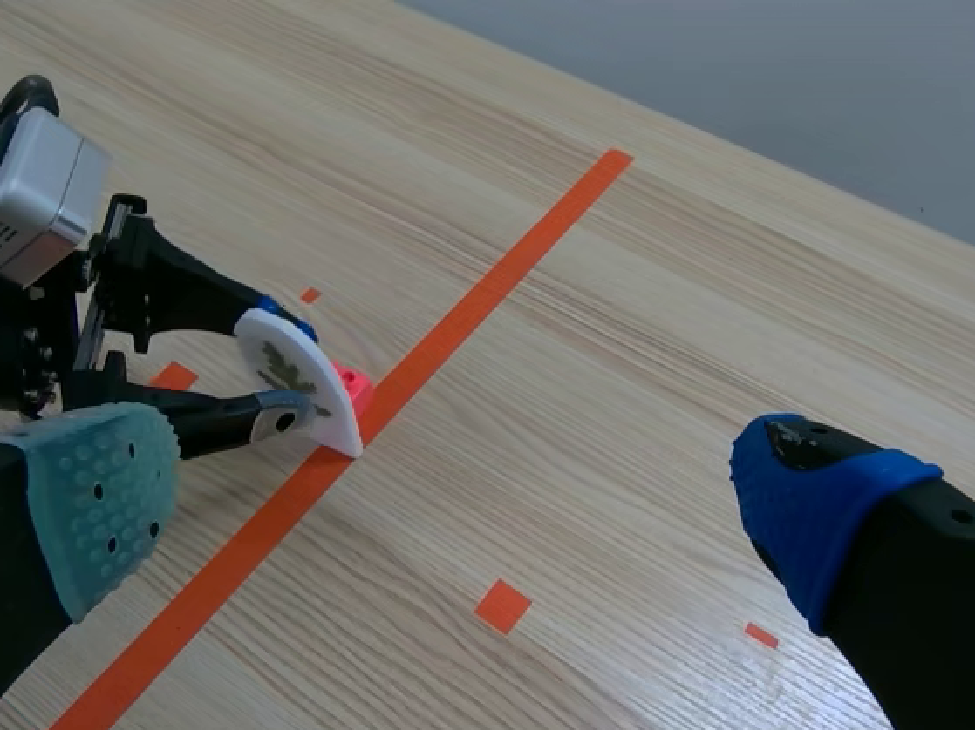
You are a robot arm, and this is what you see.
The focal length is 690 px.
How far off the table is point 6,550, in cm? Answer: 23.4
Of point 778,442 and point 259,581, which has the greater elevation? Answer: point 778,442
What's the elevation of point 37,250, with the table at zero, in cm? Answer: 14.1
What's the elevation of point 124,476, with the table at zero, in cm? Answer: 22.2
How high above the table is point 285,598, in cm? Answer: 0.0
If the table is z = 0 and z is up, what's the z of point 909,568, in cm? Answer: 23.9
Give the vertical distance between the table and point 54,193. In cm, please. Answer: 15.6
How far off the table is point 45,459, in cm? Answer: 23.6
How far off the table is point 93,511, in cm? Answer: 22.5
